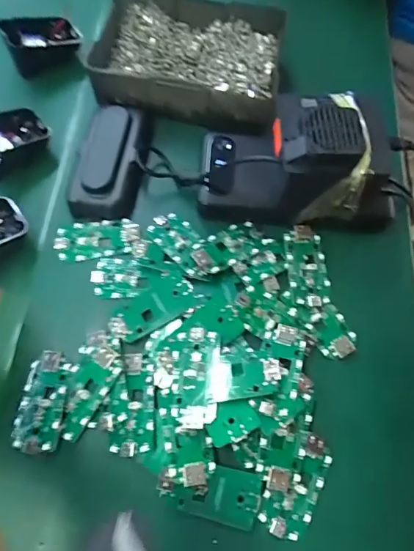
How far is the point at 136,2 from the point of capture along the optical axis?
401mm

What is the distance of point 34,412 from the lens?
28.4 centimetres

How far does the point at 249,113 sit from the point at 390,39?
30.8 cm

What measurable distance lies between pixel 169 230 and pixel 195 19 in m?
0.219

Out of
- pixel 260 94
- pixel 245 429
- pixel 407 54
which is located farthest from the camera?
pixel 407 54

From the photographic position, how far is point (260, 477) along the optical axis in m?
0.270

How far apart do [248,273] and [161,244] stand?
0.071 m

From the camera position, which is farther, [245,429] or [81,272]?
[81,272]

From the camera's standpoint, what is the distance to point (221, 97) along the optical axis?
1.157 ft

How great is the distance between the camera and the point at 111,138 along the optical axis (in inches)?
13.55

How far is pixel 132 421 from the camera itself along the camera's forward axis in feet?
0.922

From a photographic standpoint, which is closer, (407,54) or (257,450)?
(257,450)

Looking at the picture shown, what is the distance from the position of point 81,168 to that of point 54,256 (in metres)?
0.071

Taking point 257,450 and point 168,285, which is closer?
point 257,450

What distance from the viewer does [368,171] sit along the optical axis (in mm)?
291

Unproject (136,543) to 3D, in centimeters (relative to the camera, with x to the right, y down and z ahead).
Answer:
(-2.7, 10.2, 16.3)

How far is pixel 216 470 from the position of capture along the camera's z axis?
0.268m

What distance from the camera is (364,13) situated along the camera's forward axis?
0.512 m

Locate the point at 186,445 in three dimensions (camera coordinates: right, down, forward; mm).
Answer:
(-14, 110, 277)

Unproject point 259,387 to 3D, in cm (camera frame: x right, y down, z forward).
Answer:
(3.4, 7.3, 27.6)

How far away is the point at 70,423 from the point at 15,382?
7.6 centimetres

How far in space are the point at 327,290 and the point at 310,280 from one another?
0.015 m

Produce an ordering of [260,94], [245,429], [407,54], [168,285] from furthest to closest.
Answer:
[407,54]
[260,94]
[168,285]
[245,429]
